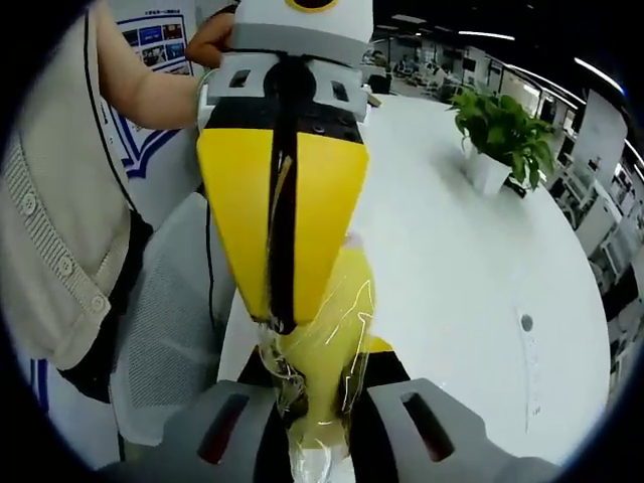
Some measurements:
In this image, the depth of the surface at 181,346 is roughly 10.0 inches.
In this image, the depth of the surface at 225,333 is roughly 12.5 inches.
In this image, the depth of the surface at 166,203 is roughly 55.5 inches.
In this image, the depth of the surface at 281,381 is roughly 2.4 inches.
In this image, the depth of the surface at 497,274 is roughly 13.8 inches.
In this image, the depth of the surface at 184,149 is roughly 61.7 inches.
